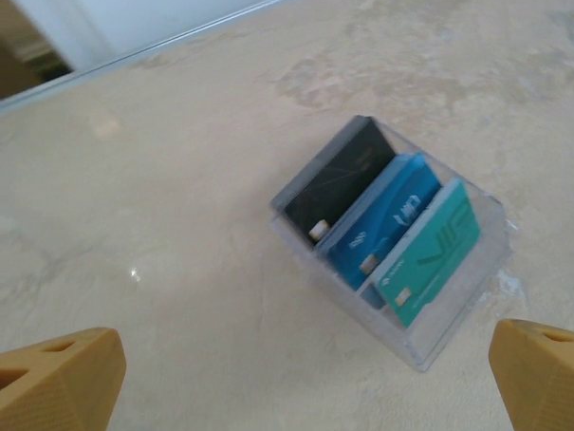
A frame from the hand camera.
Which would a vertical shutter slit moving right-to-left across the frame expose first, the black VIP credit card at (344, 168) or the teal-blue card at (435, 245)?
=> the teal-blue card
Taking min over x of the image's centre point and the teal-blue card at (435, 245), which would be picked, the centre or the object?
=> the centre
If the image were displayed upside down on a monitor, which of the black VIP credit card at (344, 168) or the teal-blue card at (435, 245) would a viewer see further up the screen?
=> the teal-blue card
